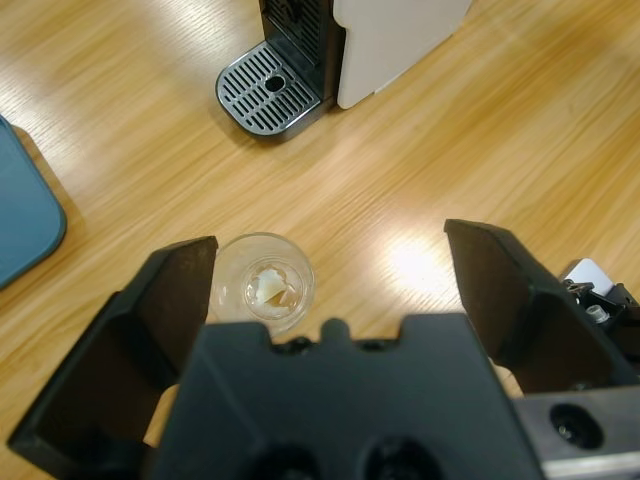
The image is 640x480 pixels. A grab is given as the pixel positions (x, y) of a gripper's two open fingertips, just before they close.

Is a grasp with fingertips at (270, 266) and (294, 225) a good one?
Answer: Yes

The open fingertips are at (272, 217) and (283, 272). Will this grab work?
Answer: Yes

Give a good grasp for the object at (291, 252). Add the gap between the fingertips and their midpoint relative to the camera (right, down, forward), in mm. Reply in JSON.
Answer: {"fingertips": [[267, 258], [278, 227]], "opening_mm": 29, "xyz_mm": [-46, -14, 255]}

